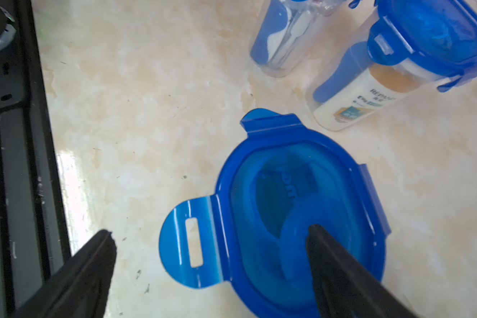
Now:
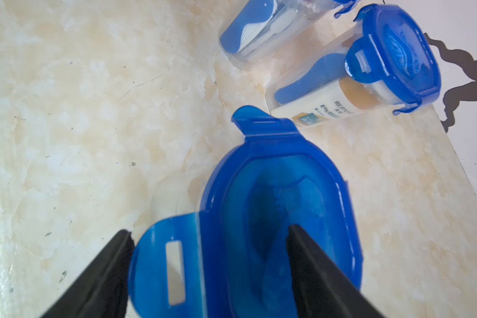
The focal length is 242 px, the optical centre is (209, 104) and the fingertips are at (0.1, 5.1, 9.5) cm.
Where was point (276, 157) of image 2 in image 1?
[279, 146]
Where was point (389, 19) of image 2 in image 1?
out of view
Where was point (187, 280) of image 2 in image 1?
[204, 248]
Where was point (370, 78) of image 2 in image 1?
[396, 60]
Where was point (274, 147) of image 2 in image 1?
[276, 138]
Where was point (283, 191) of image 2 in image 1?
[294, 178]
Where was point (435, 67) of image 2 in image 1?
out of view
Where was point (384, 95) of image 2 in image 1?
[418, 74]
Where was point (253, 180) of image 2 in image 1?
[257, 168]
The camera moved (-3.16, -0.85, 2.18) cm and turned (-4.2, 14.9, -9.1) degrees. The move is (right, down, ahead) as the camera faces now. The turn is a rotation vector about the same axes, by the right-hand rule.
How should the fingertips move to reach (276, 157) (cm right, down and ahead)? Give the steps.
Same point in image 1: (279, 146)
Lens distortion: small
Corrected for the turn = (279, 146) rotated by (4.2, -14.9, 9.1) degrees = (208, 132)
Disparity in x = 208 - 276 = -68 px
Pixels from centre = 208 - 209 = -1 px
Depth = (focal length · move right - pixels from centre · move ahead) / disparity = (242 · (-3.16) - (-1) · 2.18) / (-68) = (-764.72 - (-2.18)) / (-68) = -762.54 / (-68) = 11.2 cm
Right of the camera ≈ 3.1 cm
Down from the camera ≈ 2.3 cm
Offset = (right, down, depth) - fingertips = (3.1, 2.3, 11.2) - (0.1, 5.1, 9.5) = (3.0, -2.8, 1.7) cm
Between the fingers? no
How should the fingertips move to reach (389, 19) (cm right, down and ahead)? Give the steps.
Same point in image 1: out of view, so can't triangulate
Estimated depth ≈ 20.1 cm
Right of the camera ≈ 15.0 cm
Down from the camera ≈ -6.5 cm
Offset = (right, down, depth) - fingertips = (15.0, -6.5, 20.1) - (0.1, 5.1, 9.5) = (14.9, -11.6, 10.6) cm
Between the fingers? no
